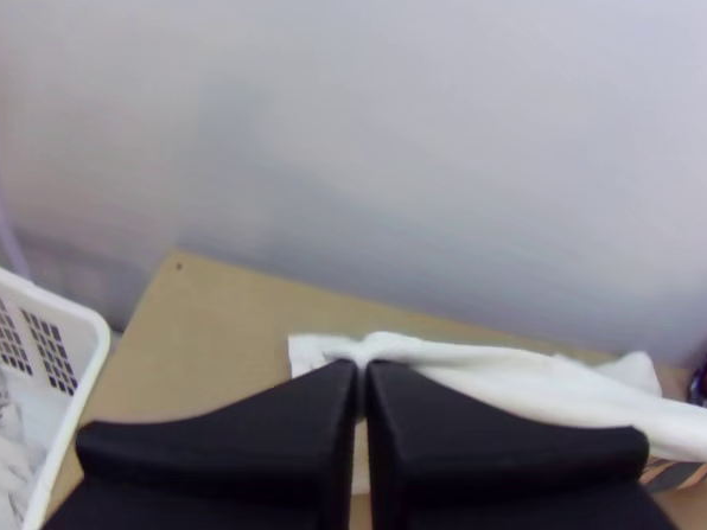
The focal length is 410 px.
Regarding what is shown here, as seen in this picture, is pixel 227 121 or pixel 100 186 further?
pixel 100 186

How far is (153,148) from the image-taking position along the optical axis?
47.4 cm

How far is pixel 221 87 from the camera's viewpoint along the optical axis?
413 millimetres

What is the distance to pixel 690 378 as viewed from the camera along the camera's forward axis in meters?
0.584

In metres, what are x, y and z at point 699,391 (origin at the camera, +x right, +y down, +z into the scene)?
(0.621, 0.232, 0.513)

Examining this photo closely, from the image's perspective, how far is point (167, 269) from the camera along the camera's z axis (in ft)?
1.632

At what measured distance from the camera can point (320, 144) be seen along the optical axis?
0.457 meters

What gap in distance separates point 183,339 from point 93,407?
13.3 centimetres

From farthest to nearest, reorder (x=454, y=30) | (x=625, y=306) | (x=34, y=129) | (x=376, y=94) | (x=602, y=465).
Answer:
1. (x=625, y=306)
2. (x=34, y=129)
3. (x=376, y=94)
4. (x=454, y=30)
5. (x=602, y=465)

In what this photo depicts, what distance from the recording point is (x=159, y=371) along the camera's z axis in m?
0.398

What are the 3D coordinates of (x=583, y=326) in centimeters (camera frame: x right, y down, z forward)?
(39.2, 10.7, 61.8)

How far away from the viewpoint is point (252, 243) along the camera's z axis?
57.0 cm

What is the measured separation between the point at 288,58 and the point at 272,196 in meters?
0.184

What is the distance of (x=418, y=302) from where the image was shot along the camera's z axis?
614mm

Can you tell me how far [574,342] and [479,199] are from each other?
0.359m

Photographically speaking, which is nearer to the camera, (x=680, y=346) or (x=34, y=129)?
(x=34, y=129)

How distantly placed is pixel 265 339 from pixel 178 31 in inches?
14.40

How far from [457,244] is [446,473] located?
51.6 cm

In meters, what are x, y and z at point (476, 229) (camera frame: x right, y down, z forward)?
(0.160, -0.046, 0.516)

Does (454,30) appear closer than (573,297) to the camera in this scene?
Yes

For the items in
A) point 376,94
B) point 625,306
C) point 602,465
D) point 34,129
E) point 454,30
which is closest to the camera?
point 602,465

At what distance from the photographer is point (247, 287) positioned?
0.512 metres

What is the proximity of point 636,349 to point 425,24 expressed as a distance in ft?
2.285
